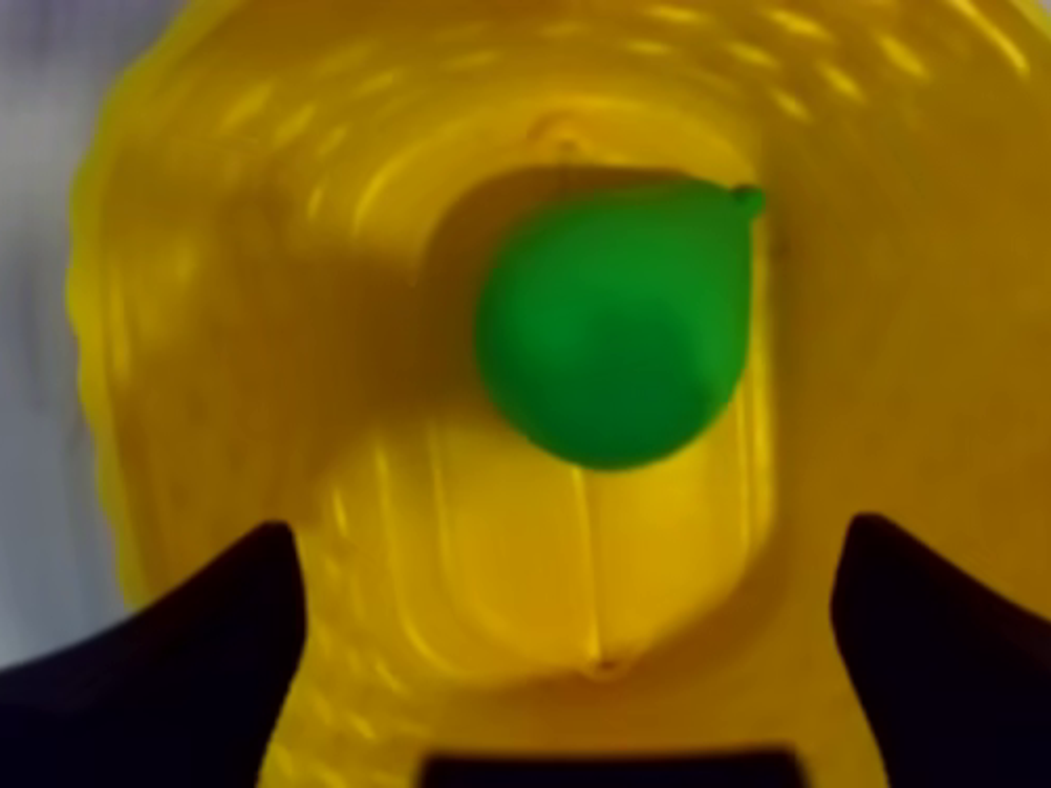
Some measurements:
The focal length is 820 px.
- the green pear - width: 73 millimetres.
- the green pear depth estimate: 203 millimetres.
